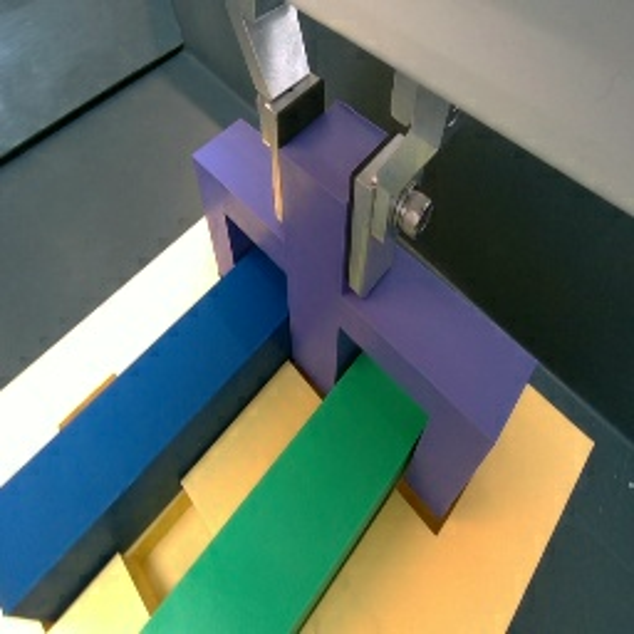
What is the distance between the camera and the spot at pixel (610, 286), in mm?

about 216 millimetres

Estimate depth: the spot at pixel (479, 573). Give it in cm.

about 16.2 centimetres

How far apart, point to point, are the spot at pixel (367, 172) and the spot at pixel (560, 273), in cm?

about 18.2 centimetres

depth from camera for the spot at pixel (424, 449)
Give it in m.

about 0.160 metres

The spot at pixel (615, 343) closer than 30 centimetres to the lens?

yes

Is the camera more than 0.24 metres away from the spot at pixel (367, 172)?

no

